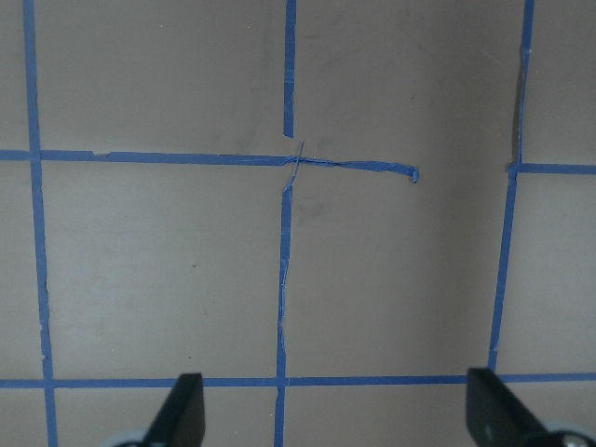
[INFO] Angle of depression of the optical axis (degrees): 79
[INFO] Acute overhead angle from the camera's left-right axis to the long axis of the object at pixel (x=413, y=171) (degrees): 3
